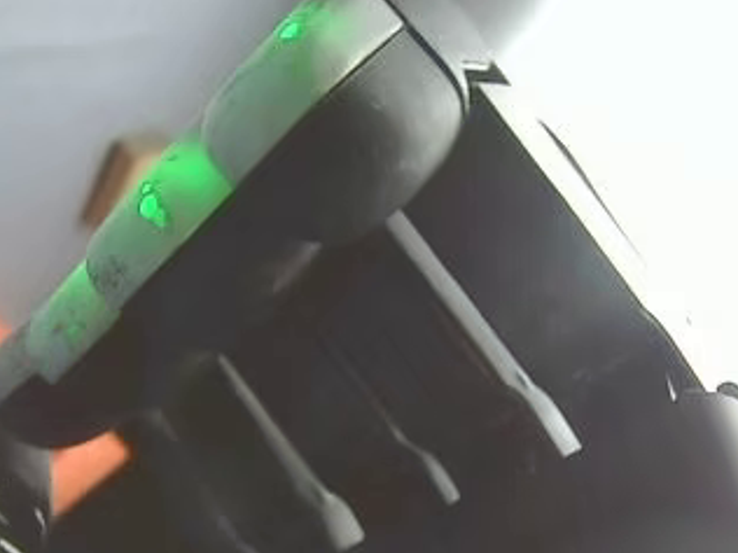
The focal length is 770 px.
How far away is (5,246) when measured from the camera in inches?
14.91

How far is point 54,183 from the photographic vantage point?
1.215 feet

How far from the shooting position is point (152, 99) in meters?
0.374

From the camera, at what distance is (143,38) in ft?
1.099

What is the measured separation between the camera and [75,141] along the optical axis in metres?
0.358

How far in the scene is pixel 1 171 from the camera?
1.096ft
